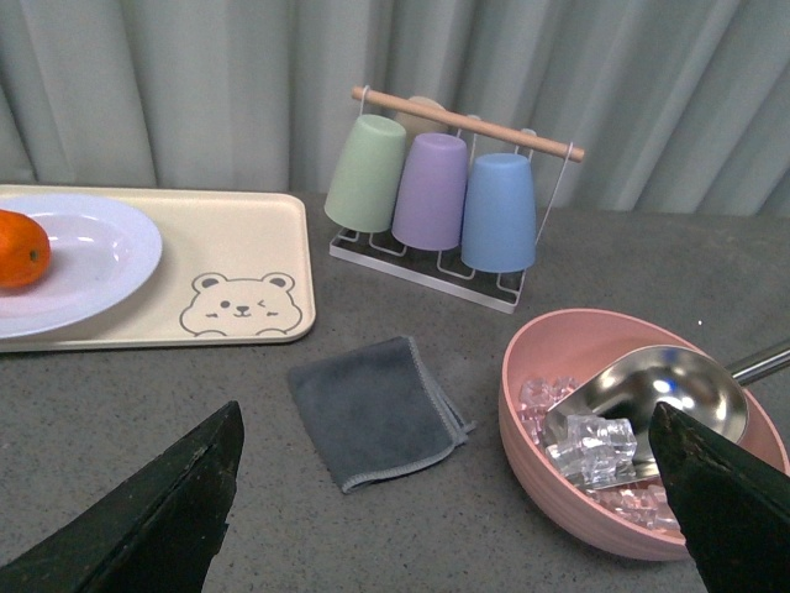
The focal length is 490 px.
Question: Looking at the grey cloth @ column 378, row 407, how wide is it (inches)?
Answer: 4.9 in

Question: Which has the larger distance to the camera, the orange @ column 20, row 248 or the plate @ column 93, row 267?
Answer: the plate

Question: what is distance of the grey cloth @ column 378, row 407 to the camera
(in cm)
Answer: 41.9 cm

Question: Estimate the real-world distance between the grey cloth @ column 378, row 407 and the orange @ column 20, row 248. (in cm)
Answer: 35.5 cm

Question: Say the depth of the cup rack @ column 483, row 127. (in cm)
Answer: 51.9 cm

